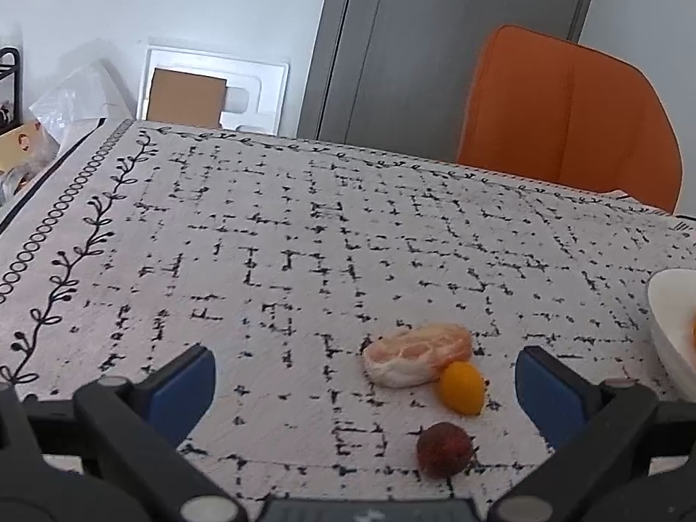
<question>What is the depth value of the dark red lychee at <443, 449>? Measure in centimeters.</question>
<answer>The dark red lychee at <443, 449> is at a depth of 22 cm.</answer>
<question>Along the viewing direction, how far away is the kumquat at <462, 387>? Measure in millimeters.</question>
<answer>In camera coordinates, the kumquat at <462, 387> has a depth of 256 mm.</answer>
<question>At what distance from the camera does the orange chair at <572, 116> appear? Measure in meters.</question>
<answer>From the lens, the orange chair at <572, 116> is about 0.88 m away.</answer>
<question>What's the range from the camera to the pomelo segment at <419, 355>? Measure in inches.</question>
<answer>The estimated depth of the pomelo segment at <419, 355> from the camera is 11 in.</answer>
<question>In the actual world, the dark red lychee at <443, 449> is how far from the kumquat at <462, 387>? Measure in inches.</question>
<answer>A straight line from the dark red lychee at <443, 449> to the kumquat at <462, 387> would be 2 in long.</answer>
